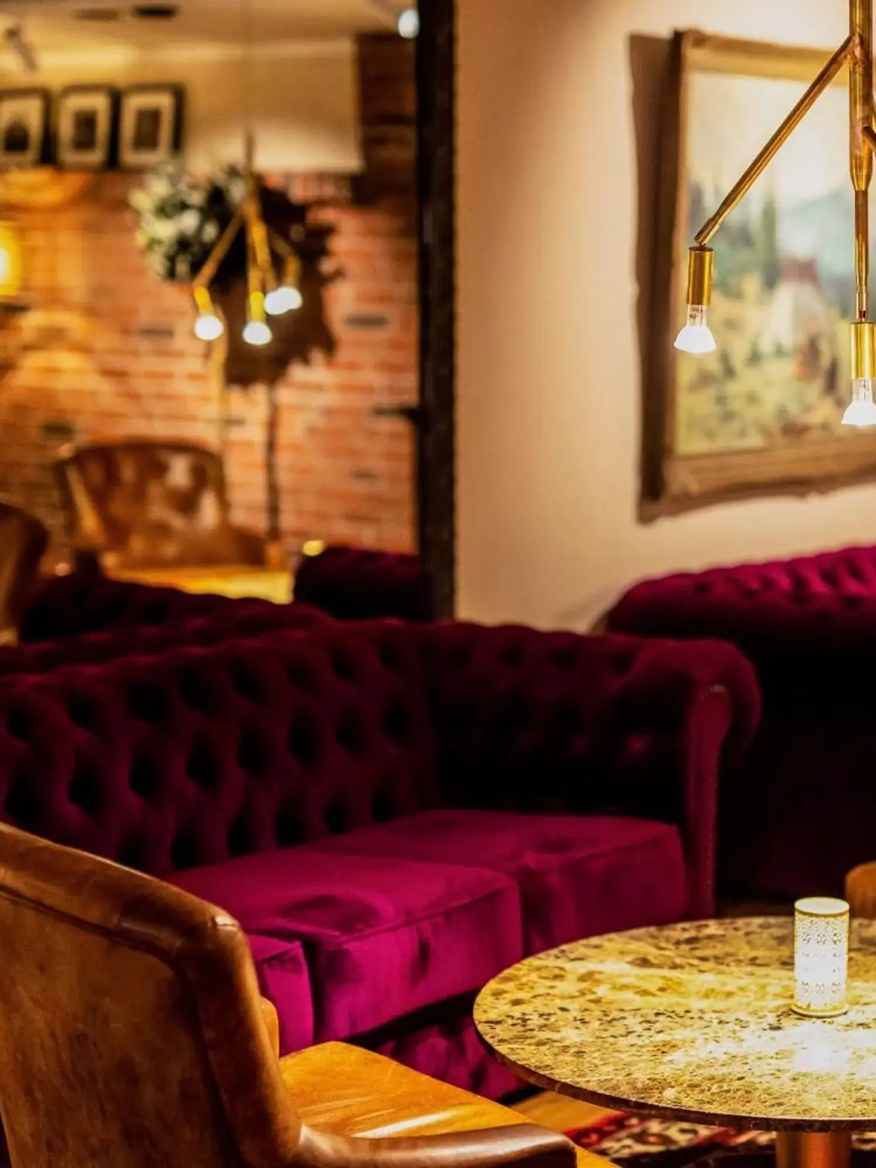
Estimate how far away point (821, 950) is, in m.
2.854
